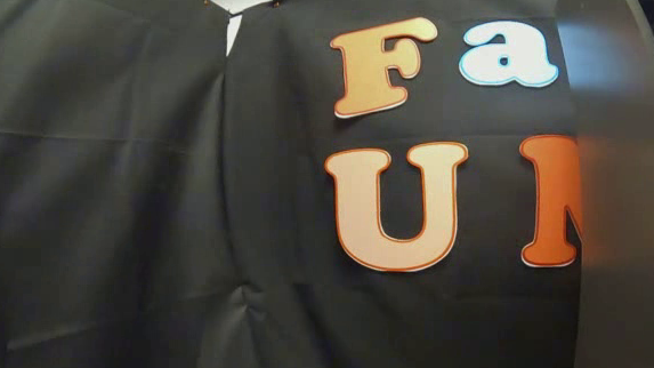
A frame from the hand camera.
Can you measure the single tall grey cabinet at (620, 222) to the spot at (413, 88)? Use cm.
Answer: The real-world distance between the single tall grey cabinet at (620, 222) and the spot at (413, 88) is approximately 62.0 cm.
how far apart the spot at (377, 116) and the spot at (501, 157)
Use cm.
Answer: The distance from the spot at (377, 116) to the spot at (501, 157) is 31.5 cm.
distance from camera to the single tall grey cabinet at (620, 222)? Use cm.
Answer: In camera coordinates, the single tall grey cabinet at (620, 222) has a depth of 34.5 cm.
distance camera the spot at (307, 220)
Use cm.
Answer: Relative to the camera, the spot at (307, 220) sits at a depth of 92.2 cm.
